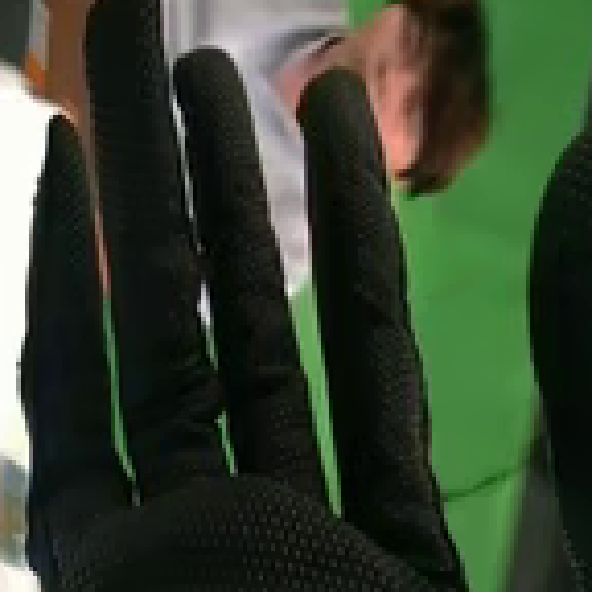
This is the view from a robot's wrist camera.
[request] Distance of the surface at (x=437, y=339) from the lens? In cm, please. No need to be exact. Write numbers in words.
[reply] One hundred two centimetres
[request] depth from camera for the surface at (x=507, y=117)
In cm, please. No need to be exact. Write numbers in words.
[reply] Ninety centimetres
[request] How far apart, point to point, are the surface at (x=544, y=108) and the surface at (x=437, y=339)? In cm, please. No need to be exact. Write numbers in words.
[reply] Thirty-one centimetres
